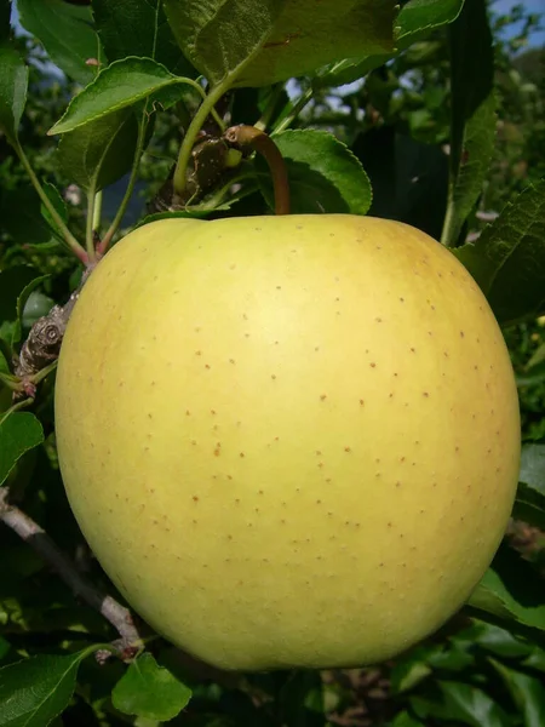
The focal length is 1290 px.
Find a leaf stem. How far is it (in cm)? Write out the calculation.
Location: (130, 185)
Edge pixels: (102, 256), (147, 101)
Size in the image = √((147 - 102)² + (256 - 101)²) = 161 px
Actual size ≈ 3.2 cm
Depth = focal length × actual size / size in the image = 1290 × 3.2 / 161 = 25.6 cm
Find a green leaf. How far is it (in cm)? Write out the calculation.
Location: (115, 91)
Edge pixels: (47, 132), (164, 67)
Size in the image = √((164 - 47)² + (132 - 67)²) = 134 px
Actual size ≈ 2.2 cm
Depth = focal length × actual size / size in the image = 1290 × 2.2 / 134 = 21.2 cm
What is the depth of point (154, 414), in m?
0.208
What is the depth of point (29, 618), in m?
0.294
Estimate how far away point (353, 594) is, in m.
0.211
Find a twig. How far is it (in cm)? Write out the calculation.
Location: (45, 341)
Edge pixels: (22, 389), (89, 267)
Size in the image = √((89 - 22)² + (389 - 267)²) = 139 px
Actual size ≈ 2.7 cm
Depth = focal length × actual size / size in the image = 1290 × 2.7 / 139 = 25.1 cm
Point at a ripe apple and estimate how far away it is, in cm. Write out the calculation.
Location: (288, 436)
Edge pixels: (103, 262), (463, 600)
Size in the image = √((463 - 103)² + (600 - 262)²) = 494 px
Actual size ≈ 8.0 cm
Depth = focal length × actual size / size in the image = 1290 × 8.0 / 494 = 20.9 cm
